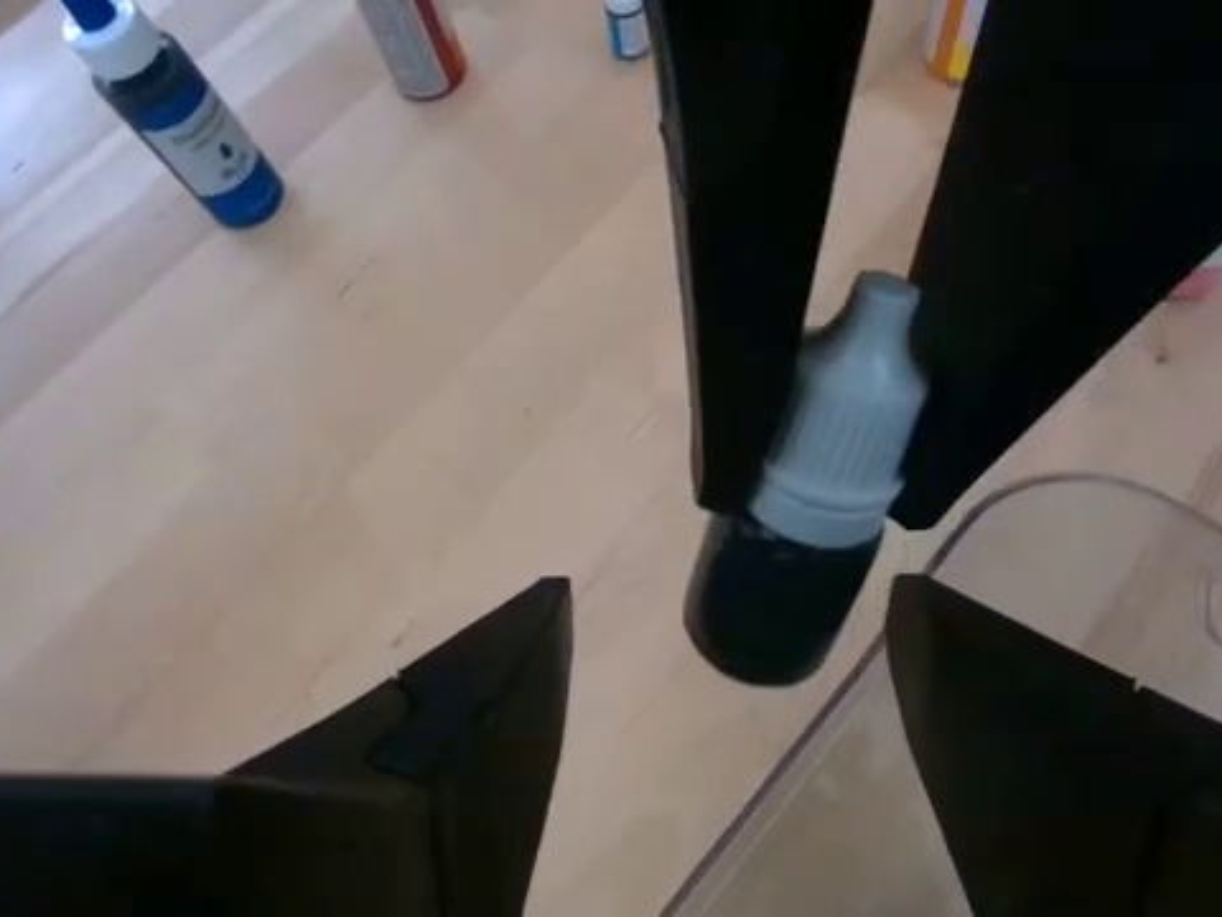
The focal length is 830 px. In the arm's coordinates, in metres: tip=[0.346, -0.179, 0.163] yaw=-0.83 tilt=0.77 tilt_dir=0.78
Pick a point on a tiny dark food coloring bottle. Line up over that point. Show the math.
Tiny dark food coloring bottle: at (775, 599)
Going straight down, the gripper lands at: (704, 610)
Gap right in the picture ≈ 0.006 m
Gap up in the picture ≈ -0.005 m
Picture right, in the arm's axes = (cos(yaw), sin(yaw)) = (cos(-0.83), sin(-0.83)) = (0.675, -0.738)
Picture up, in the arm's axes = (-sin(yaw), cos(yaw)) = (0.738, 0.675)
Move = gap right × picture right + gap up × picture up = 0.006 × (0.675, -0.738) + (-0.005) × (0.738, 0.675) = (0.000, -0.008) m
Goal = tip + move = (0.346, -0.179) + (0.000, -0.008) = (0.346, -0.187) m
Distance to move = √(0.000² + (-0.008)²) = 0.008 m
Lined up before moving (within 0.02 m)? 0.008 < 0.02, so yes
